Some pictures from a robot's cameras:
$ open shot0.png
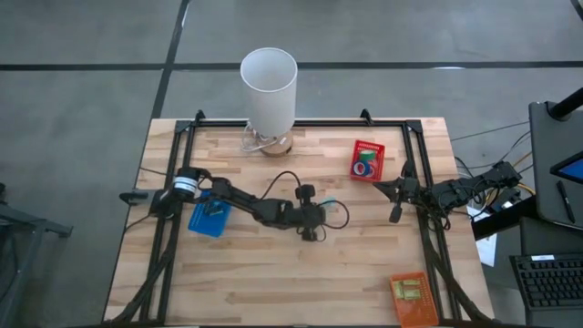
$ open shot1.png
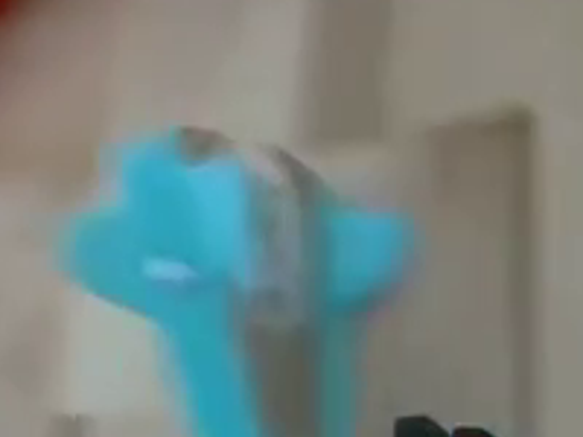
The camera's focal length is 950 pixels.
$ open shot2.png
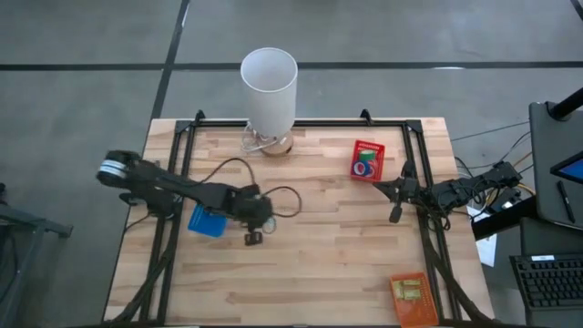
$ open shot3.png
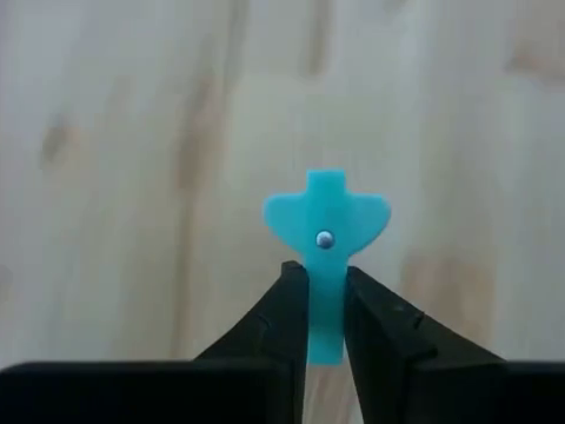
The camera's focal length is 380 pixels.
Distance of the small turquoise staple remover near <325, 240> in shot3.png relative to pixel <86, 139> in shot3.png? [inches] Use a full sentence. Pixel <86, 139> in shot3.png and the small turquoise staple remover near <325, 240> in shot3.png are 5.8 in apart.
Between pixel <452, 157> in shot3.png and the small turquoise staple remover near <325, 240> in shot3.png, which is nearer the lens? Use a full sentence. The nearer to the camera, of the small turquoise staple remover near <325, 240> in shot3.png and pixel <452, 157> in shot3.png, is the small turquoise staple remover near <325, 240> in shot3.png.
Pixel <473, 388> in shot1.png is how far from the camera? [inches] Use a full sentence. The distance from the camera to pixel <473, 388> in shot1.png is 5.1 in.
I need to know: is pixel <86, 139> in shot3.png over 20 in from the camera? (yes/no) no
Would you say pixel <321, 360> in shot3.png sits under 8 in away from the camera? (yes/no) yes
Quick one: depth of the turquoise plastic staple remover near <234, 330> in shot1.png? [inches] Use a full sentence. The estimated depth of the turquoise plastic staple remover near <234, 330> in shot1.png from the camera is 4.8 in.
